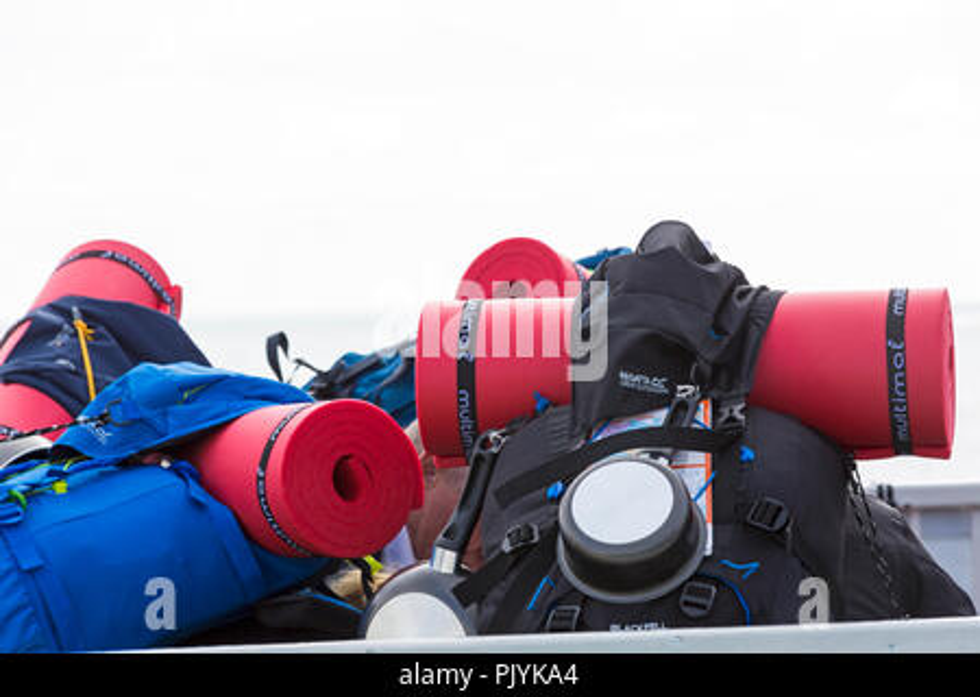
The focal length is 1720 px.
Give me the width of the black backpack at (754,469), please. Measure in feet. No need to be exact.
Answer: Roughly 1 ft
Camera distance of the black backpack at (754,469), in feet? No need to be exact.
Answer: Roughly 5 ft
